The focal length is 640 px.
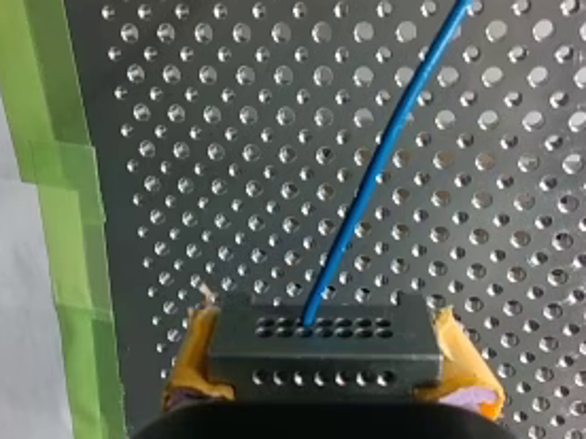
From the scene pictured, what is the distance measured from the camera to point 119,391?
43.2 centimetres

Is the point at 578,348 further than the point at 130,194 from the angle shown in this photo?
No

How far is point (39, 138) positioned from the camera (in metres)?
0.372

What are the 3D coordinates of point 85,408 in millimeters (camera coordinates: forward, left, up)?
(446, 143, -131)

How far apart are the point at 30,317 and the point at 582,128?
1.156 ft

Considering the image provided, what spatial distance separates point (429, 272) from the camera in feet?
1.120

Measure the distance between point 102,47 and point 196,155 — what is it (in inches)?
2.84

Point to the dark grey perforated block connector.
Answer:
[325,342]

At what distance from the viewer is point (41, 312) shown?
425 millimetres

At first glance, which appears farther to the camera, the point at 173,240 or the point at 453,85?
the point at 173,240

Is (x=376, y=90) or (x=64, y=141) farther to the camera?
(x=64, y=141)

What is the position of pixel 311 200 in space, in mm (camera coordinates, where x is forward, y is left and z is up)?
(343, -10, 10)

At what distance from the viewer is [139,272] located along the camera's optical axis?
39.0 centimetres

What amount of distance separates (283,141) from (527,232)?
0.436 ft

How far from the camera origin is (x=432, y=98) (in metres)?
0.308

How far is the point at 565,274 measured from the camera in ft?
1.063

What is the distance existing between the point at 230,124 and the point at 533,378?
0.713ft

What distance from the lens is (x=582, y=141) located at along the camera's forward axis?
29.6 centimetres
